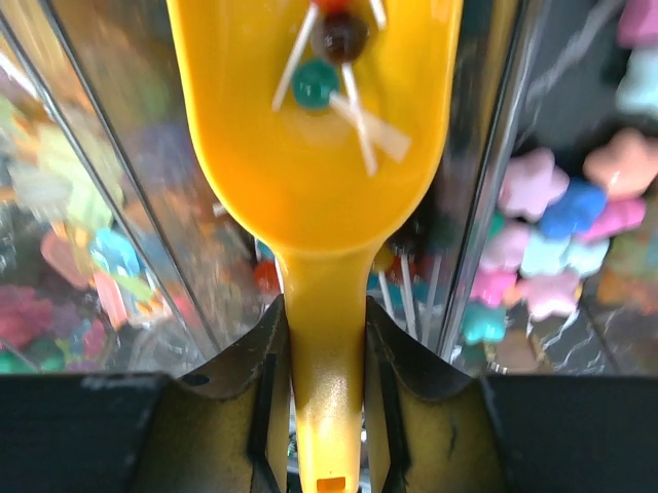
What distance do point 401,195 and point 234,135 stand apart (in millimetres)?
44

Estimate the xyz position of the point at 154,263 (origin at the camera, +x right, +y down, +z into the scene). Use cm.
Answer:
(-4.8, 0.3, 10.7)

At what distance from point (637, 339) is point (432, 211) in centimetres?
17.2

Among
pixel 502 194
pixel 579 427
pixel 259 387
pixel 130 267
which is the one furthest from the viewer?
pixel 130 267

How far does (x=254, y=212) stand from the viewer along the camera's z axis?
0.099m

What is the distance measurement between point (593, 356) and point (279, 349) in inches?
9.15

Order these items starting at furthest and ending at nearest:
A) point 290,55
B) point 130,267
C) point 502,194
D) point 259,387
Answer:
point 130,267, point 502,194, point 290,55, point 259,387

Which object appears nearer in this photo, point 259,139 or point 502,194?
point 259,139

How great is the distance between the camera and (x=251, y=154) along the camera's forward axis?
101 mm

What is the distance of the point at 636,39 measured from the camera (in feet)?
0.351

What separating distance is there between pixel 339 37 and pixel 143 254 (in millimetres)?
73

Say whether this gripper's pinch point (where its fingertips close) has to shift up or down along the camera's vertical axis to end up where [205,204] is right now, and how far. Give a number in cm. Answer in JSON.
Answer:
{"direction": "up", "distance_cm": 3.6}

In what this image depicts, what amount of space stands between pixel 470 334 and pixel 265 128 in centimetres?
12.9

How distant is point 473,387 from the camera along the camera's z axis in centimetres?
3.7

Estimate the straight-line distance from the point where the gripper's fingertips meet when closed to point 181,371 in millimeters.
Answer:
183

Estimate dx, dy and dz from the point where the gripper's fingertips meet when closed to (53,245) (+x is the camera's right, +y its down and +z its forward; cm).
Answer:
(-11.4, -2.1, 1.7)

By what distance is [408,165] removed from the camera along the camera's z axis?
102mm

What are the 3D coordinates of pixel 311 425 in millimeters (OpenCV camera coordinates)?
(-6, 51, 118)

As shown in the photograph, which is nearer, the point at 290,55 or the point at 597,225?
the point at 290,55

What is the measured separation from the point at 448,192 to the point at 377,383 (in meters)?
0.082

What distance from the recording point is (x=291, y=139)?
10.5 cm

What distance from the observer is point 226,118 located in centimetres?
9.7

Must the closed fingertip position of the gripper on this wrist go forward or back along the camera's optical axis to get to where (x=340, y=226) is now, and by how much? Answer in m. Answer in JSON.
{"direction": "back", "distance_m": 0.047}

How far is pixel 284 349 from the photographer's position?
0.327 ft

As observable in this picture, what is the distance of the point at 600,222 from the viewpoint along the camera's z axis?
0.482 ft

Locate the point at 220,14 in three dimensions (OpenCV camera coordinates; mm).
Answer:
(-25, -53, 89)

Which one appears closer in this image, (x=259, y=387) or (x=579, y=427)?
(x=579, y=427)
